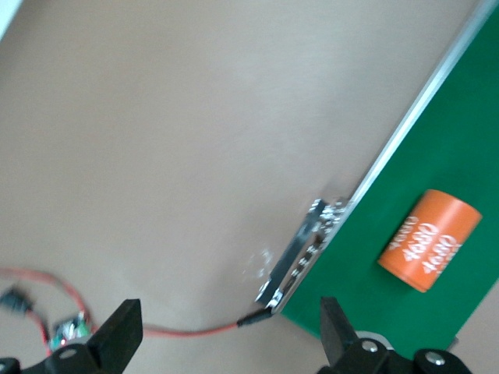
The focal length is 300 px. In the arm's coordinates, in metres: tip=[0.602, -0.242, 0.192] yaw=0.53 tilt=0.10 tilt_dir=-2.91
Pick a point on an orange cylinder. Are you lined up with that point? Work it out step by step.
Orange cylinder: pixel (430, 237)
Spot straight below the gripper: (259, 232)
Offset right in the picture: about 0.157 m
Offset up in the picture: about 0.012 m
Picture right, in the arm's axes = (cos(yaw), sin(yaw)) = (cos(0.53), sin(0.53)) = (0.863, 0.506)
Picture up, in the arm's axes = (-sin(yaw), cos(yaw)) = (-0.506, 0.863)
Move = offset right * picture right + offset up * picture up = 0.157 * (0.863, 0.506) + 0.012 * (-0.506, 0.863) = (0.129, 0.090) m
Goal = tip + move = (0.602, -0.242) + (0.129, 0.090) = (0.731, -0.152) m
Length of the move = sqrt(0.129^2 + 0.090^2) = 0.157 m
Lined up (within 0.02 m)? 0.157 >= 0.02, so no
